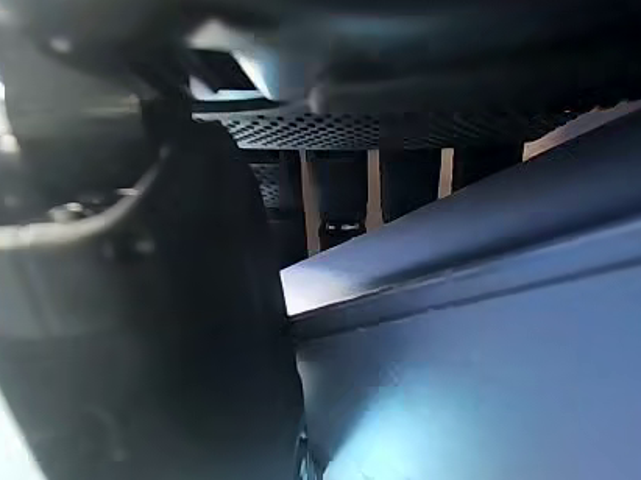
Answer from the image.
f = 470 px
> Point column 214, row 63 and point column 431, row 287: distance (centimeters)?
3.9 cm.
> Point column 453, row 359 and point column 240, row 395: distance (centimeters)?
2.8 cm.
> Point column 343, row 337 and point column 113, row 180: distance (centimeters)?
3.6 cm.
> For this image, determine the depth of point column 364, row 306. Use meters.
0.065 m.
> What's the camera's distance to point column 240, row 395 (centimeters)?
6.2 cm.
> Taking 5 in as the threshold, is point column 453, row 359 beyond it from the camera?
Nope.
